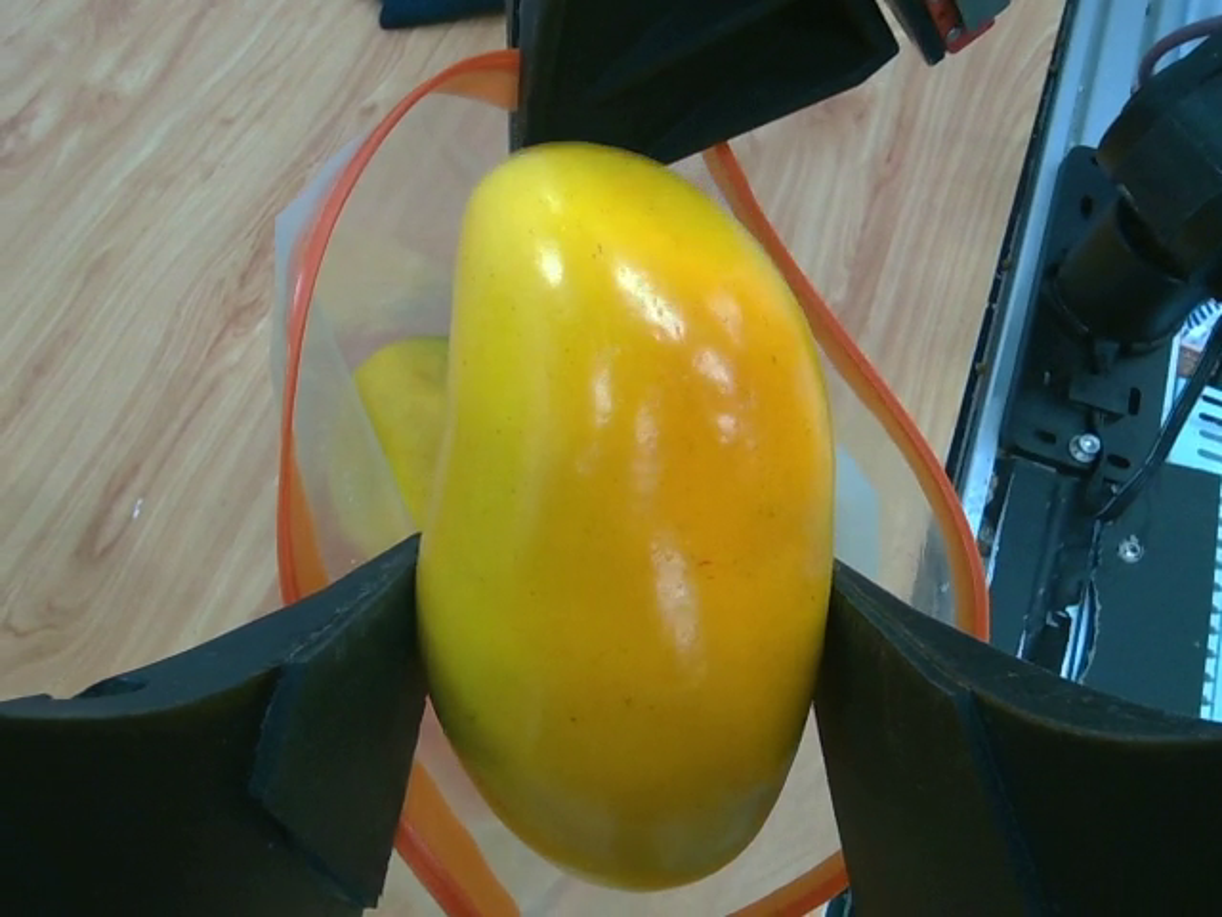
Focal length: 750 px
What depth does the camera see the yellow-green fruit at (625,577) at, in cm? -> 9.8 centimetres
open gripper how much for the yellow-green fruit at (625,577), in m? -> 0.061 metres
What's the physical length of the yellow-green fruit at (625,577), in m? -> 0.109 metres
